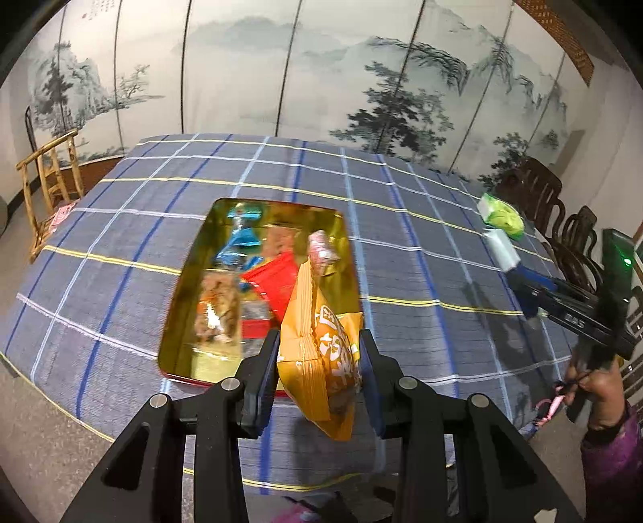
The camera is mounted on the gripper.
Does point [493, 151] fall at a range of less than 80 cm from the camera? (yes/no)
No.
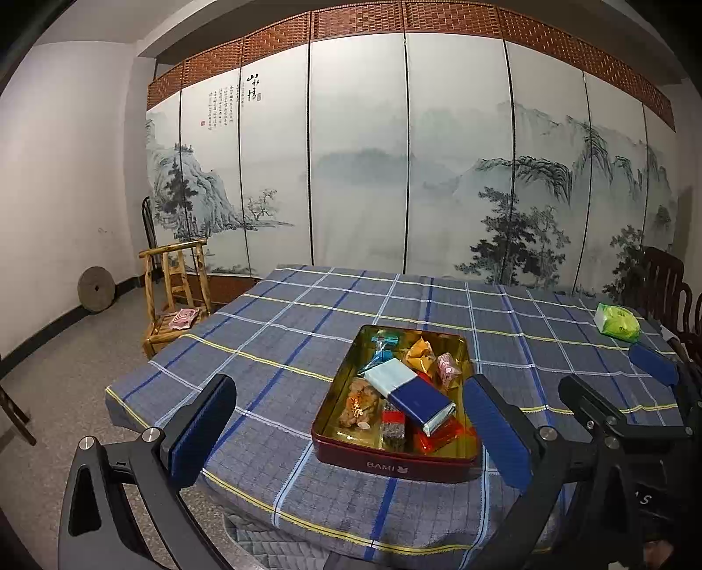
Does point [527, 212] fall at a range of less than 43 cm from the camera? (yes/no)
No.
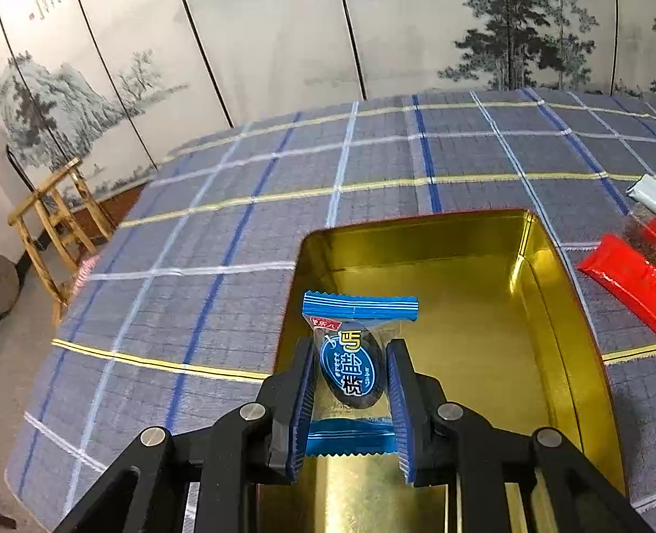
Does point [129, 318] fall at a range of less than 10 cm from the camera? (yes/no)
No.
